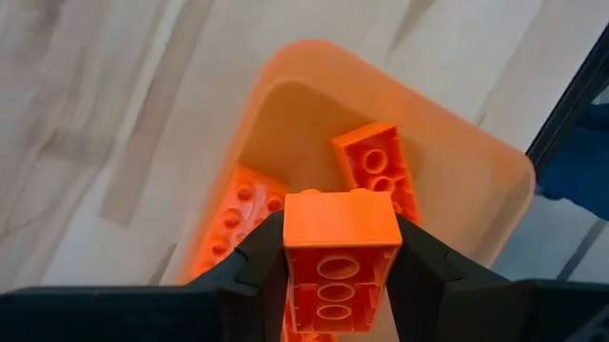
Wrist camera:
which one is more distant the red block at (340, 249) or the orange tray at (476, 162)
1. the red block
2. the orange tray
2. the orange tray
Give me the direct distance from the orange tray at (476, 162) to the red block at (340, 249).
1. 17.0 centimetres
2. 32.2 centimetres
1. 17.0 centimetres
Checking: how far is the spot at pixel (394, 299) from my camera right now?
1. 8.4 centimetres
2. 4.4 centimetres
1. 8.4 centimetres
